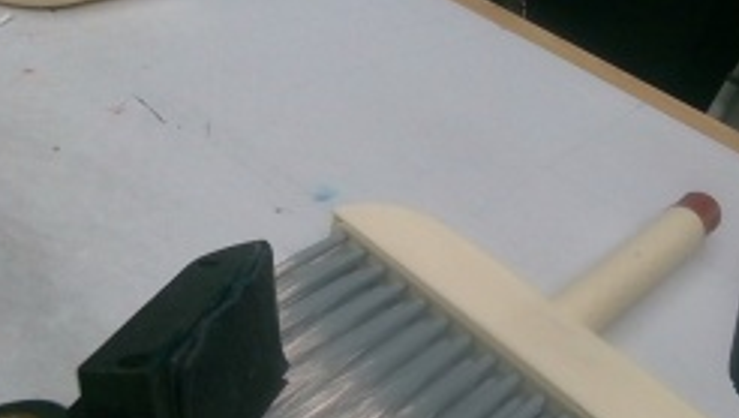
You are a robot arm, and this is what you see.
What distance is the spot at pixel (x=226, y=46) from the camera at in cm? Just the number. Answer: 36.3
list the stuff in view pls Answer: brush, white tabletop, dark gripper finger
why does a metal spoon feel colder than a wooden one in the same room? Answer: Metal conducts heat away from your hand faster than wood does.
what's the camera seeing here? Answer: A cream-handled brush with grey bristles lies on a marked white tabletop, with a dark gripper finger in front of it.
